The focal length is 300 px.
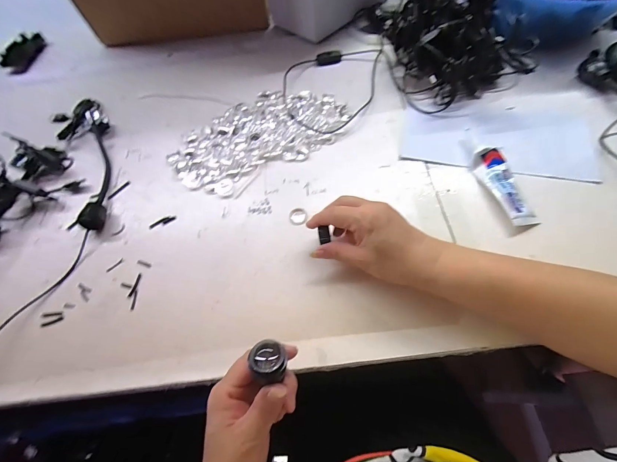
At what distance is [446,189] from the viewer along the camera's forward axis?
36.8cm

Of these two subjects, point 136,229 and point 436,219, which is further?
point 136,229

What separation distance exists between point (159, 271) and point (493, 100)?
1.710 ft

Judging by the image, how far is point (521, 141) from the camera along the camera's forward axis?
39.3cm

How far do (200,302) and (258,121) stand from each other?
0.879 feet

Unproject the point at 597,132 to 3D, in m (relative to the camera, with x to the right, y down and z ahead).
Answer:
(0.381, -0.130, 0.384)

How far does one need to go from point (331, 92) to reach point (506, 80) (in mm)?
269

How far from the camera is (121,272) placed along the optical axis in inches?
14.13

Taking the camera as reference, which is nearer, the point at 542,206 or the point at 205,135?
the point at 542,206

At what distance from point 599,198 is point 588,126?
120mm

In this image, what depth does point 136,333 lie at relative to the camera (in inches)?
12.62

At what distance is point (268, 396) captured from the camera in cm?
20.8

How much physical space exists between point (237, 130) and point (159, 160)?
0.126 meters

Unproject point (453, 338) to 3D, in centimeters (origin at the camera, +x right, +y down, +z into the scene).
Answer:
(14.3, 10.6, 28.7)

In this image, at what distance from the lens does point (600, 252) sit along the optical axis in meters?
0.314

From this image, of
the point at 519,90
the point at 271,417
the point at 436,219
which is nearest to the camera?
the point at 271,417

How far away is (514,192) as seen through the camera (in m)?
0.345

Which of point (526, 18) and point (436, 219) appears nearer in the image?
point (436, 219)

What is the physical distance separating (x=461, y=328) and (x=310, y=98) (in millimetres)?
372

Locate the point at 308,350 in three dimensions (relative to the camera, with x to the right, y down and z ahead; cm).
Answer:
(0.0, 11.9, 29.2)

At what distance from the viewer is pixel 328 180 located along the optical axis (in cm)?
39.6

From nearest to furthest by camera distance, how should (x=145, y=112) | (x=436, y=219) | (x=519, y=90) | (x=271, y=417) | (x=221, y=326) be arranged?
(x=271, y=417)
(x=221, y=326)
(x=436, y=219)
(x=519, y=90)
(x=145, y=112)

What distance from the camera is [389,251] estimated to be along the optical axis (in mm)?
267
